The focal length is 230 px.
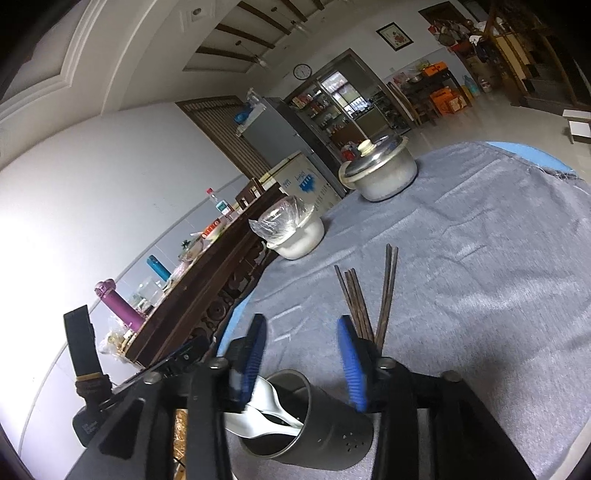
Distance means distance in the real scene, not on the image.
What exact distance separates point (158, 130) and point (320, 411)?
2754 millimetres

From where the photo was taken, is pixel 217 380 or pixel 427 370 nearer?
pixel 217 380

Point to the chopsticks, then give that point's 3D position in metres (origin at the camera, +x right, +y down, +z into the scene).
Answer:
(359, 301), at (0.090, 0.062, 0.329)

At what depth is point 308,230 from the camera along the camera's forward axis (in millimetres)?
603

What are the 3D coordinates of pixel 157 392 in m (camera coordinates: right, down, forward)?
(-0.050, 0.047, 0.059)

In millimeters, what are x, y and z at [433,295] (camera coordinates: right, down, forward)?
(162, 43, 237)

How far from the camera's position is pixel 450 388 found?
2.41 inches

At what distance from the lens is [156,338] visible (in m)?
0.460

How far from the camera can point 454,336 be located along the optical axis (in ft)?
0.590

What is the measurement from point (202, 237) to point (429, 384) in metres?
1.017

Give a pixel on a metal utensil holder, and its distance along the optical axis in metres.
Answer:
[318,421], 0.121 metres

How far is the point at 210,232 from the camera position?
93.3 cm

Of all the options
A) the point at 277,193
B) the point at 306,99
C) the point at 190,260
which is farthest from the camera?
the point at 306,99

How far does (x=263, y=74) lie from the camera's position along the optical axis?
340.1 centimetres

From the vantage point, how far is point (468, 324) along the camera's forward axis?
0.576 ft

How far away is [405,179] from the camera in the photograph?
0.481 meters

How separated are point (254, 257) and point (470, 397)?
800 millimetres

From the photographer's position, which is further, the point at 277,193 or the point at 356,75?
the point at 356,75

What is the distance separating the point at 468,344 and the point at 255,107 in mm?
3312
